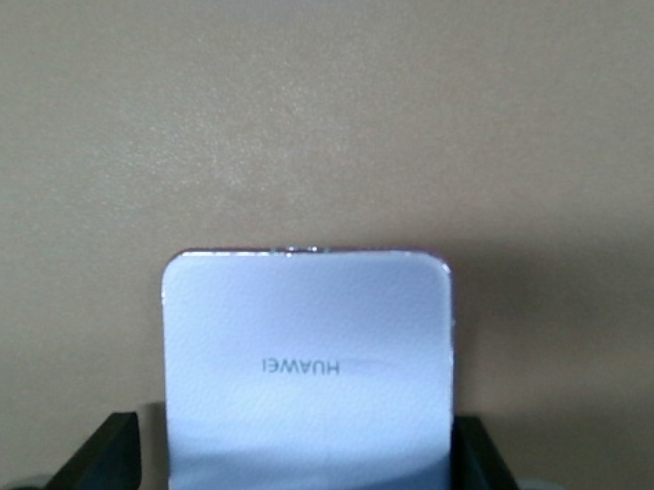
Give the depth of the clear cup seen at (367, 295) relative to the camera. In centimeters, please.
clear cup not visible
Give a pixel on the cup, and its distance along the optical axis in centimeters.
cup not visible
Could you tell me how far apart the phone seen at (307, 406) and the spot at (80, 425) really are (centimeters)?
7.5 centimeters
